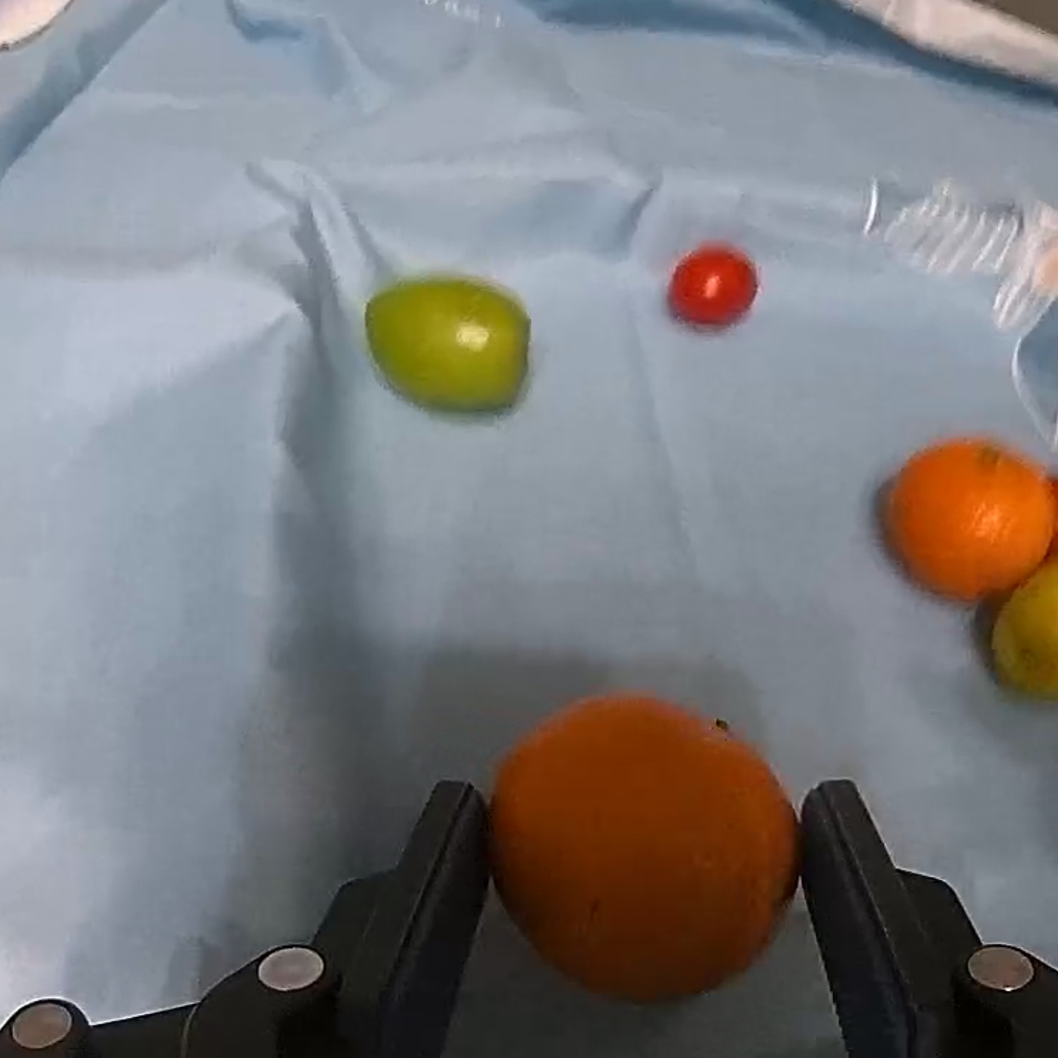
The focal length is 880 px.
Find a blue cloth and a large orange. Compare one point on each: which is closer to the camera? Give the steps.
Blue cloth: pixel (12, 600), depth ≈ 15.1 cm
Large orange: pixel (644, 837), depth ≈ 10.1 cm
Depths: 10.1 < 15.1
Closer to the camera: large orange
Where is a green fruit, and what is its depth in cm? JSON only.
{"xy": [446, 336], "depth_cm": 19.9}
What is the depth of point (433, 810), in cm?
10.5
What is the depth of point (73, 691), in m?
0.14
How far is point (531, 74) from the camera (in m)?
0.30
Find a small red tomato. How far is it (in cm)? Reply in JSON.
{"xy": [715, 285], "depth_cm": 25.2}
